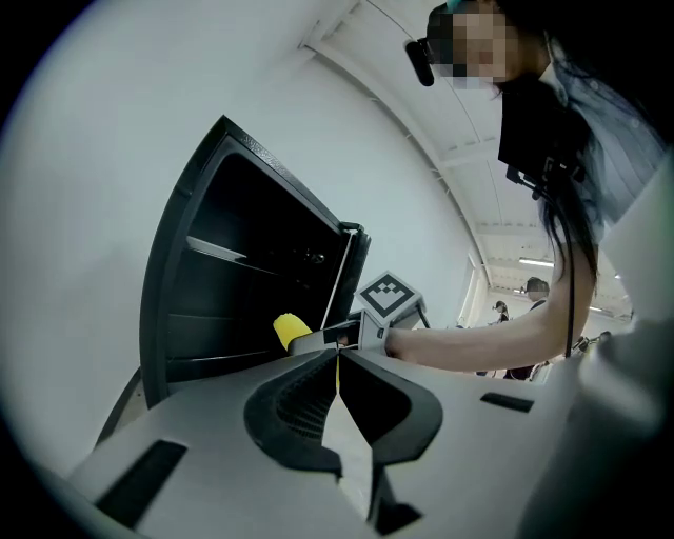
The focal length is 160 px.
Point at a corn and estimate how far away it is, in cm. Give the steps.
Position in the image: (290, 330)
Edges: (278, 337), (301, 320)
Size in pixels = √((301 − 278)² + (337 − 320)²) = 29 px
Real size ≈ 4.8 cm
Depth = focal length × real size ÷ size in pixels = 160 × 4.8 ÷ 29 = 26.5 cm
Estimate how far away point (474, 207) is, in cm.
227.1
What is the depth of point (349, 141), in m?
1.100
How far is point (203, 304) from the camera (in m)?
0.405
